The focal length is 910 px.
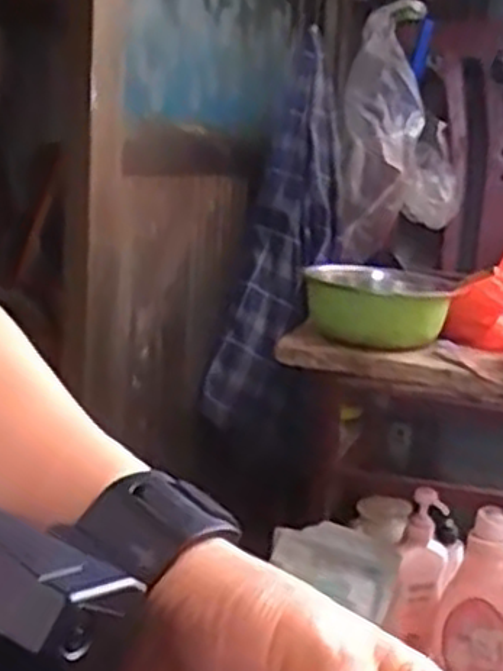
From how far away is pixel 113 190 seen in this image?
104.7cm

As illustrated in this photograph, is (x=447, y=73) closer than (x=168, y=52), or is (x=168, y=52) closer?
(x=168, y=52)

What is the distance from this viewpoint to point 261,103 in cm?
137.0

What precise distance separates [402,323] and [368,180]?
0.357m

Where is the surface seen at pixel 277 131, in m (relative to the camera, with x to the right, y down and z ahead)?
(0.041, -0.310, 1.400)

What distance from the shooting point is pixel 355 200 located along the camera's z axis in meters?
1.401

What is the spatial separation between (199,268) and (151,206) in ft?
0.721

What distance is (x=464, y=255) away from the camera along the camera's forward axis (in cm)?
150.4

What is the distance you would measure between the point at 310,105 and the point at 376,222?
7.98 inches

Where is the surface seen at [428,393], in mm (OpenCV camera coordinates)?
(213, 70, 1083)

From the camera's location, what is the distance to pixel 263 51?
4.599 feet

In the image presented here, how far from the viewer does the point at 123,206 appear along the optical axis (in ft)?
3.516

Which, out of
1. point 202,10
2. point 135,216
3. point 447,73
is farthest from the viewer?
point 447,73

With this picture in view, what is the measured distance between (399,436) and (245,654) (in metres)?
1.542

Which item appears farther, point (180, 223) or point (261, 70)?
point (261, 70)

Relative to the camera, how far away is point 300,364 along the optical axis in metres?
1.136

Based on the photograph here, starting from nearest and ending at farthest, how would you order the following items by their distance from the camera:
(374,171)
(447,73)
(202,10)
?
(202,10)
(374,171)
(447,73)

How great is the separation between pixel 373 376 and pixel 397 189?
1.242ft

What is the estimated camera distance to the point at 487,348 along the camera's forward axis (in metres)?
1.176

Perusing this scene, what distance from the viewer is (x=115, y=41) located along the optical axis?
968 millimetres

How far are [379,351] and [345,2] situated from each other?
0.874 m

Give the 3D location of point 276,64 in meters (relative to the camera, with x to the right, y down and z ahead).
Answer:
(0.039, -0.412, 1.404)

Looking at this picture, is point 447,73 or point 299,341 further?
point 447,73
